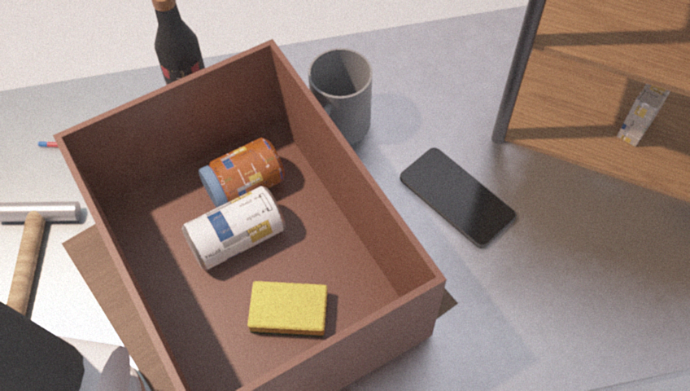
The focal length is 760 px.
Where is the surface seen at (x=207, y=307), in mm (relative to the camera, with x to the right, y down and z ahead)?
(-177, 144, 983)

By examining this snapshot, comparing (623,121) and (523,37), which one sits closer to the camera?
(523,37)

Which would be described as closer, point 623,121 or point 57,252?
point 57,252

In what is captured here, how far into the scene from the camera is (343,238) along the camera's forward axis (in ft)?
3.39

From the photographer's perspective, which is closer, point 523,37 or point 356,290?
point 523,37

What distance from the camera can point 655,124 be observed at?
112.0 cm

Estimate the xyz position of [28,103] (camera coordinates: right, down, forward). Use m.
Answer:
(-0.482, -0.140, 1.159)

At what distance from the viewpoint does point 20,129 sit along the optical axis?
44.65 inches

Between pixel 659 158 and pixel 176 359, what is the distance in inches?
28.42

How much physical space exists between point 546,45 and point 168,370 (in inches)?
22.96

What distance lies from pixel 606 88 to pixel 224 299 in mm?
648

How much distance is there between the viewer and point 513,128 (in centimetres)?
111.8

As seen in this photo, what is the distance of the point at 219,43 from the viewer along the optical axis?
6.900 ft

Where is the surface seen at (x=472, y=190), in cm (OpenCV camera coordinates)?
(17.8, -0.7, 106.5)

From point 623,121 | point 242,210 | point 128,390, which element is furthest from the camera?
point 623,121

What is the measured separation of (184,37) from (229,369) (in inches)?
17.08

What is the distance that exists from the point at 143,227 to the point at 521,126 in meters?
0.56

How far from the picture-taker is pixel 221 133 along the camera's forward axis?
3.543 feet

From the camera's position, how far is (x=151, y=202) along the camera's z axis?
3.490 ft

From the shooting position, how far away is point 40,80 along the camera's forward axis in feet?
6.70

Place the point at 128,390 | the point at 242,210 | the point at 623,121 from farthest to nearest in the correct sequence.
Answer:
the point at 623,121
the point at 242,210
the point at 128,390

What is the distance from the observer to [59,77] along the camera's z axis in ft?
6.71

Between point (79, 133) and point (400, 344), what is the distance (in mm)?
468
